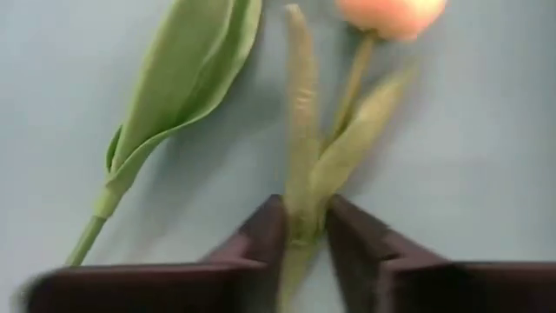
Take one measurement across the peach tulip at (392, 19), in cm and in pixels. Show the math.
True span ≈ 2.8 cm
Edges: (347, 19), (434, 19)
Span in the image = 434 − 347 = 87 px
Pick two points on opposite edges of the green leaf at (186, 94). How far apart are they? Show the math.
True span ≈ 2.5 cm
Edges: (143, 73), (213, 108)
Span in the image = √((213 − 143)² + (108 − 73)²) = 78 px
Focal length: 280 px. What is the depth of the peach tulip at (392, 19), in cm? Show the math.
Distance from the camera = focal length × true span / span in the image = 280 × 2.8 / 87 = 9.0 cm
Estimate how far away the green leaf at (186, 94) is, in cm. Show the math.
Distance from the camera = focal length × true span / span in the image = 280 × 2.5 / 78 = 9.0 cm
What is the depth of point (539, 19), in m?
0.11
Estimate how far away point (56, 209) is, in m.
0.10
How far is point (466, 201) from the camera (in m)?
0.11
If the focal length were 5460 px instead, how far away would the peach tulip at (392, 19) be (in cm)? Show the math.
Distance from the camera = focal length × true span / span in the image = 5460 × 2.8 / 87 = 175.7 cm
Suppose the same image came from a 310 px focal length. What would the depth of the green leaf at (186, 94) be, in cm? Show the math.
Distance from the camera = focal length × true span / span in the image = 310 × 2.5 / 78 = 9.9 cm
